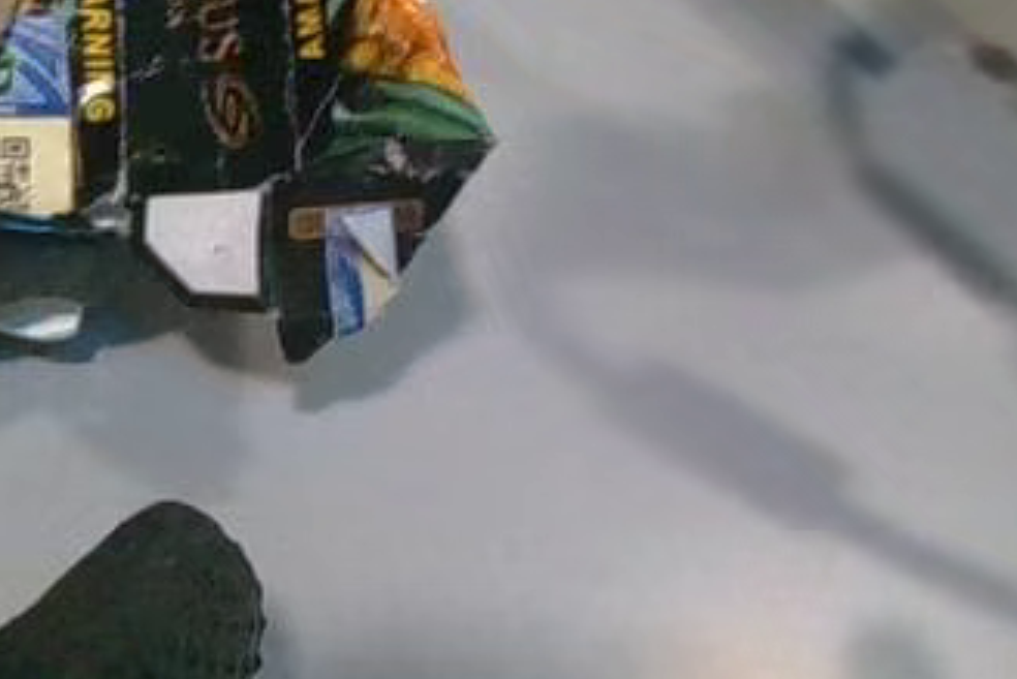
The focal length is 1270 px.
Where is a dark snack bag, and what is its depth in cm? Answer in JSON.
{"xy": [299, 106], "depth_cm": 13.7}
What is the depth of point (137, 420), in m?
0.142
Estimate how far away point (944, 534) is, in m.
0.174
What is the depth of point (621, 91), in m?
0.217
